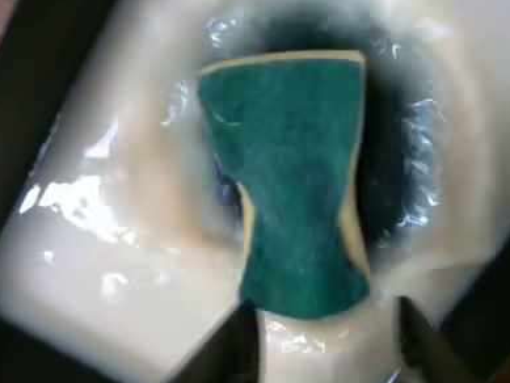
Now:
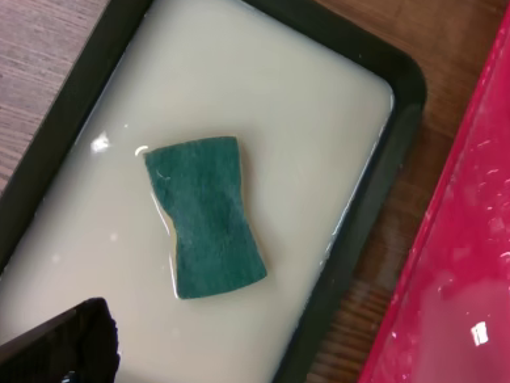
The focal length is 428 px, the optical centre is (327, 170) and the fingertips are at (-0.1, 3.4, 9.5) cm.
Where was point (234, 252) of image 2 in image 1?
[330, 259]
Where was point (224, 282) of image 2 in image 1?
[307, 304]
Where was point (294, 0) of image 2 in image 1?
out of view
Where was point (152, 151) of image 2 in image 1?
[211, 71]
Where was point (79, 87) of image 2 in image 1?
out of view
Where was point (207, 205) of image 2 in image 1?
[293, 179]
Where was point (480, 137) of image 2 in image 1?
out of view
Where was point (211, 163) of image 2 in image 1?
[310, 106]
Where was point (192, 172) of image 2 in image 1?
[274, 119]
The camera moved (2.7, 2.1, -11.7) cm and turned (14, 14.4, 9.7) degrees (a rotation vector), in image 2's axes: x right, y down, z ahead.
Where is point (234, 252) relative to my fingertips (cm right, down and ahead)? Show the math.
Same point in image 1: (330, 259)
Lens distortion: small
With the camera's turn undone = (330, 259) rotated by (-14, -14.4, -9.7) degrees = (242, 388)
Shift in y = 388 - 252 = 136 px
Pixels from centre = 388 - 170 = 218 px
Depth = (focal length · move down - pixels from centre · move ahead) / shift = (428 · 2.1 - 218 · (-11.7)) / 136 = (898.8 - (-2550.6)) / 136 = 3449.4 / 136 = 25.4 cm
Right of the camera = (x - centre x) · depth / focal length = (234 - 327) · 25.4 / 428 = -5.5 cm
Down from the camera = (y - centre y) · depth / focal length = (252 - 170) · 25.4 / 428 = 4.9 cm
From the fingertips = (right, down, depth) - fingertips = (-5.5, 4.9, 25.4) - (-0.1, 3.4, 9.5) = (-5.4, 1.5, 15.9) cm
If I closed now, would that point be between the fingertips? no
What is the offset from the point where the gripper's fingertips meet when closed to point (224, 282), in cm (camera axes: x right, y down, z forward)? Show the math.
Same point in image 1: (307, 304)
Lens distortion: small
With the camera's turn undone = (307, 304) rotated by (-14, -14.4, -9.7) degrees = (223, 452)
Shift in y = 452 - 282 = 170 px
Pixels from centre = 452 - 170 = 282 px
Depth = (focal length · move down - pixels from centre · move ahead) / shift = (428 · 2.1 - 282 · (-11.7)) / 170 = (898.8 - (-3299.4)) / 170 = 4198.2 / 170 = 24.7 cm
Right of the camera = (x - centre x) · depth / focal length = (224 - 327) · 24.7 / 428 = -5.9 cm
Down from the camera = (y - centre y) · depth / focal length = (282 - 170) · 24.7 / 428 = 6.5 cm
From the fingertips = (right, down, depth) - fingertips = (-5.9, 6.5, 24.7) - (-0.1, 3.4, 9.5) = (-5.8, 3.1, 15.2) cm
If I closed now, would that point be between the fingertips? no
